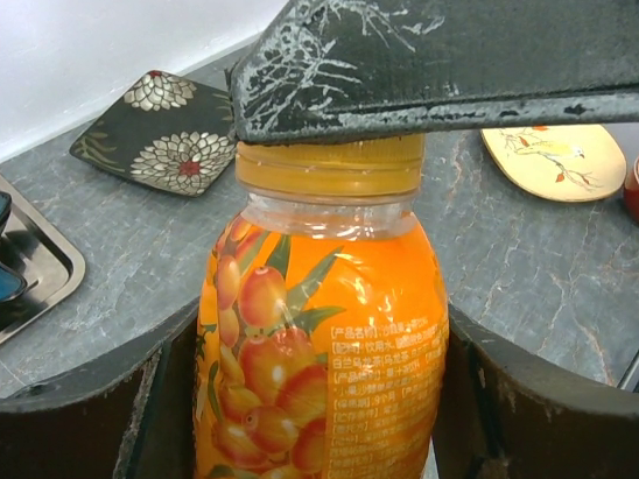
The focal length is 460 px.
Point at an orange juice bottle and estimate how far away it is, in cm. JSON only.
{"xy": [322, 349], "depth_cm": 8.2}
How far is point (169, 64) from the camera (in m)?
0.70
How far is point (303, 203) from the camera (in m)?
0.09
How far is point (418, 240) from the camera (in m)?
0.10
